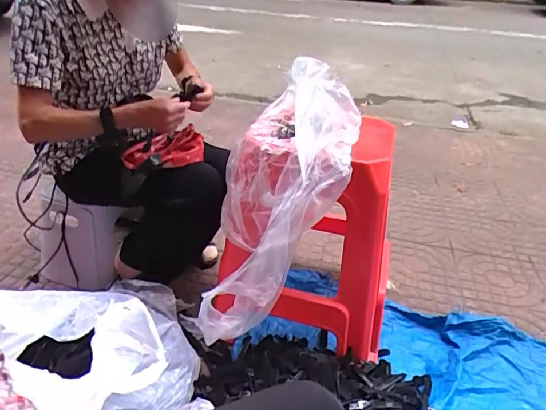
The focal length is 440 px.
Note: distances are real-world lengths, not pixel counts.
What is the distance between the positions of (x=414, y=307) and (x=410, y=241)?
345 millimetres

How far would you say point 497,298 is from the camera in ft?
4.283

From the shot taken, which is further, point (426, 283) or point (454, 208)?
point (454, 208)

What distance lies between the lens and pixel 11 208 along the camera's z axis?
1.494 m

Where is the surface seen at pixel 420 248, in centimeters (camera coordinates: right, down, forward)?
(50.5, 14.7, 148.5)

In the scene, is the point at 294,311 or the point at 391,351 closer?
the point at 294,311

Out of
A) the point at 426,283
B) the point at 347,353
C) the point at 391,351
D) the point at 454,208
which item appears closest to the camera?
the point at 347,353

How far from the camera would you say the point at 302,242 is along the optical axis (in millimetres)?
1430

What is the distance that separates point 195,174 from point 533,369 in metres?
0.931

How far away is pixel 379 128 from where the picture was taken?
1004 millimetres

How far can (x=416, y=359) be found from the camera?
1.056 metres

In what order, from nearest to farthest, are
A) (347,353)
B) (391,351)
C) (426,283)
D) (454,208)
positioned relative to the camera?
(347,353), (391,351), (426,283), (454,208)

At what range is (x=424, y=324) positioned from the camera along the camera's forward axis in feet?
3.778

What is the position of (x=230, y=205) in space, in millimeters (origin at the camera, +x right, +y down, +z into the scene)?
(-88, 2, 905)

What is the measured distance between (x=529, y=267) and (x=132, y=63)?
4.560 feet

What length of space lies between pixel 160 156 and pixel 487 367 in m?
0.902

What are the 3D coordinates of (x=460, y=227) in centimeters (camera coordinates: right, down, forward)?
(70.0, 8.4, 162.5)

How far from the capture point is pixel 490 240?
62.65 inches

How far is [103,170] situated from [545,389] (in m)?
1.151

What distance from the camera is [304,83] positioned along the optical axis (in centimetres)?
96.2

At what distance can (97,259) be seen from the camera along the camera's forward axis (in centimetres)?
120.9

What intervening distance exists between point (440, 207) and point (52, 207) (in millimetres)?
1418

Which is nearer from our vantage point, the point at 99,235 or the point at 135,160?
the point at 135,160
